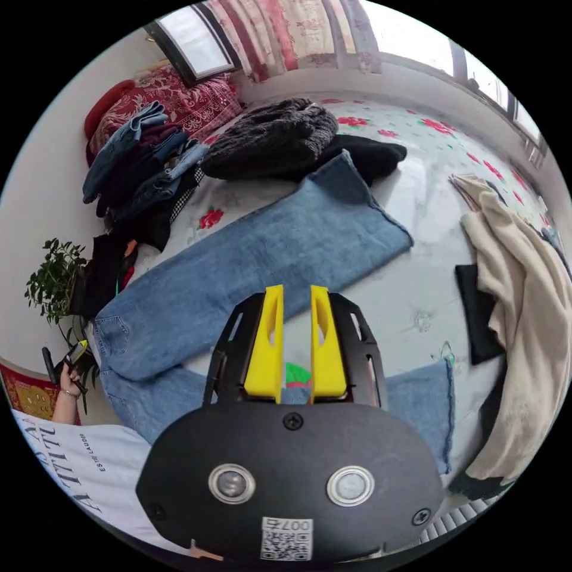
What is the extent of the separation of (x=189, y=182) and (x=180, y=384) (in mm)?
580

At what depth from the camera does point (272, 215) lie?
12.76 inches

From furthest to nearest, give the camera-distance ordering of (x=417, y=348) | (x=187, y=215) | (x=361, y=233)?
(x=187, y=215) → (x=361, y=233) → (x=417, y=348)

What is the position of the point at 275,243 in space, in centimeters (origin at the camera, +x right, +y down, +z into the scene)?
(-1.9, -8.6, 29.4)

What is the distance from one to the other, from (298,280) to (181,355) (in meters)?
0.26

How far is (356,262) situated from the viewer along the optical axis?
0.26m

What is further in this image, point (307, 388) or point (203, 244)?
point (203, 244)

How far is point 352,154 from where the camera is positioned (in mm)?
252

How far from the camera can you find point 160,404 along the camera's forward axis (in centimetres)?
25.3

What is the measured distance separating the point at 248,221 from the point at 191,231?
19.7 cm

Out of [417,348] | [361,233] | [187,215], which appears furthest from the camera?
[187,215]

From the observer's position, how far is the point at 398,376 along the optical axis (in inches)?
7.65

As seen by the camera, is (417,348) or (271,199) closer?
(417,348)

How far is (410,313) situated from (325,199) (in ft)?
0.87

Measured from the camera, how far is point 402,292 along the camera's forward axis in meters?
0.23

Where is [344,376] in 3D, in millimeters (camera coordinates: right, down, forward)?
(24, 35, 62)

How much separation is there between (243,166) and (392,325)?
0.45 m

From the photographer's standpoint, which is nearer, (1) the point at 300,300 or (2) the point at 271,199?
(1) the point at 300,300

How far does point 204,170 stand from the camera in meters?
0.37

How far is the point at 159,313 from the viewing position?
11.45 inches

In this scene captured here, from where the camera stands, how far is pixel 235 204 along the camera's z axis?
15.30 inches

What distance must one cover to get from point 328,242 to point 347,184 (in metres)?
0.14

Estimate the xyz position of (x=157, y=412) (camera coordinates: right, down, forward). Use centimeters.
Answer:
(-28.7, 26.8, 24.7)
